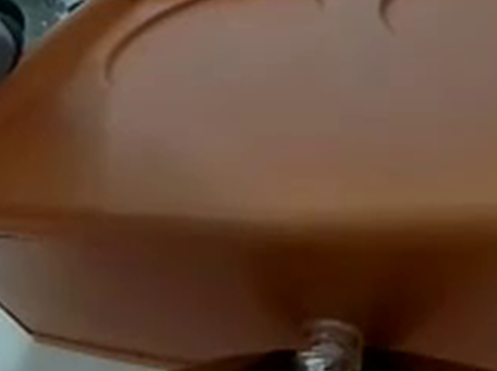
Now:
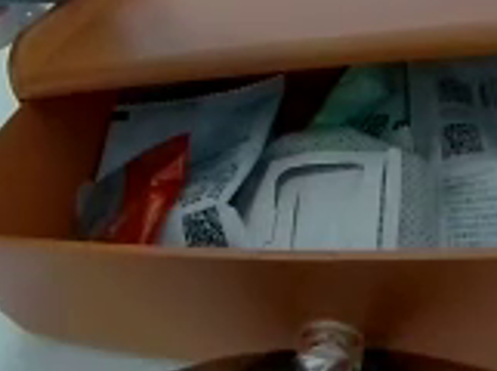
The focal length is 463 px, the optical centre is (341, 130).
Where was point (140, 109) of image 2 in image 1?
hidden
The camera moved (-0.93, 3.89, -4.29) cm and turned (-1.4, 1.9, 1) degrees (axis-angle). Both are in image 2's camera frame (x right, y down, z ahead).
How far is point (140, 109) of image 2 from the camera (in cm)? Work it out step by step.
Match in image 1: hidden, so can't triangulate
Estimated depth ≈ 16.5 cm
